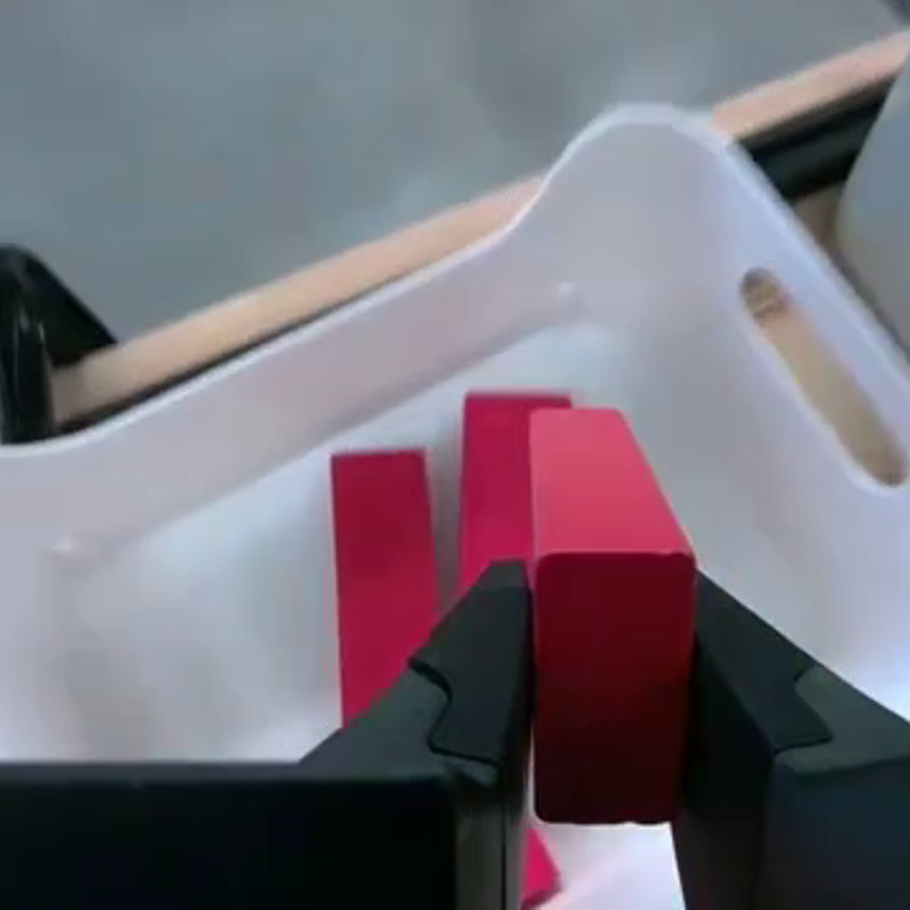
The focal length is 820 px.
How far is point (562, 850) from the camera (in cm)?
19.9
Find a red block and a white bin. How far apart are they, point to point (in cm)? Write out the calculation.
Red block: pixel (615, 564), depth ~ 7.7 cm
White bin: pixel (64, 592), depth ~ 20.4 cm
Offset across the image ~ 12.5 cm
Depth offset = 20.4 - 7.7 = 12.7 cm
Straight-line distance = sqrt(offset across the image**2 + depth offset**2) = sqrt(12.5**2 + 12.7**2) = 17.8 cm
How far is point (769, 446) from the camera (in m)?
0.211
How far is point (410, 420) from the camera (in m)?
0.232
